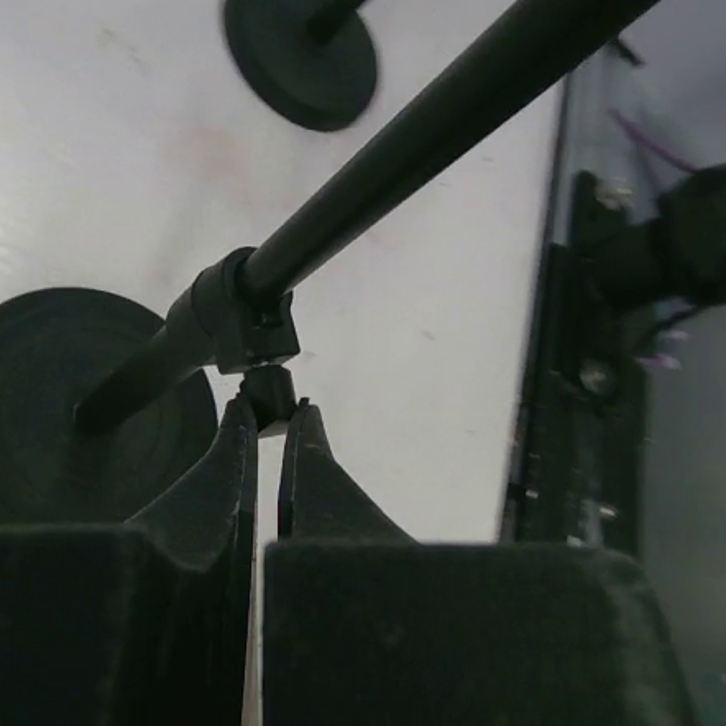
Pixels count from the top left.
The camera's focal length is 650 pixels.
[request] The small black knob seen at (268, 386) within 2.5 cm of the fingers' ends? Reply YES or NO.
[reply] YES
